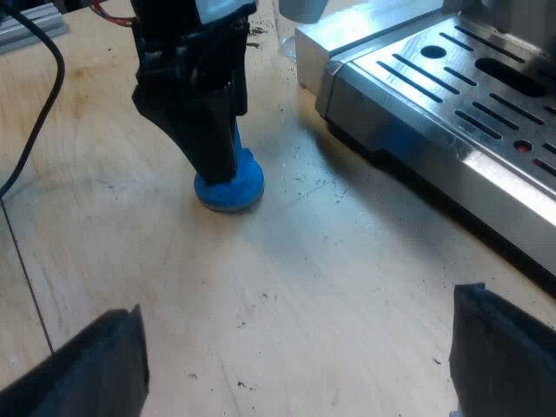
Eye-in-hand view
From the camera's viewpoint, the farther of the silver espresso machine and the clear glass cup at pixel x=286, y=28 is the clear glass cup.
